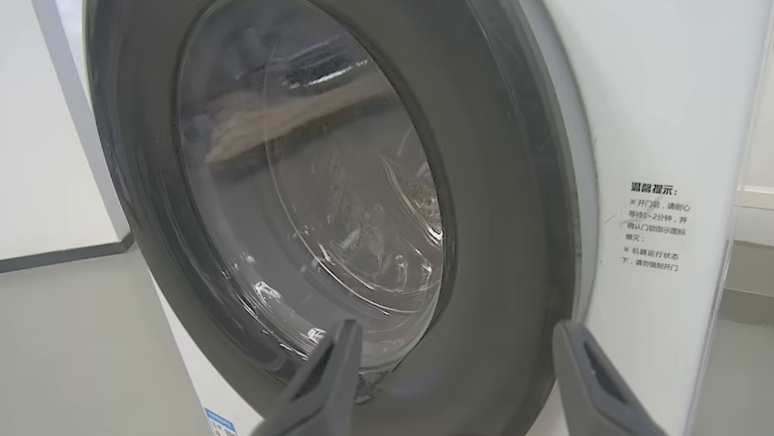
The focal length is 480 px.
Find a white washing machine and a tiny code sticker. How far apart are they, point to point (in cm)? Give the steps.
White washing machine: at (423, 85), depth: about 23.9 cm
Tiny code sticker: at (656, 222), depth: about 23.5 cm
Offset in the image plane: about 13.2 cm
Depth offset = 23.9 - 23.5 = 0.4 cm
Total distance = sqrt(offset in the image plane^2 + depth offset^2) = sqrt(13.2^2 + 0.4^2) = 13.2 cm
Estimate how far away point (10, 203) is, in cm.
127.0
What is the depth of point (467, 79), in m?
0.217
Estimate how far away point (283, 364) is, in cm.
42.8
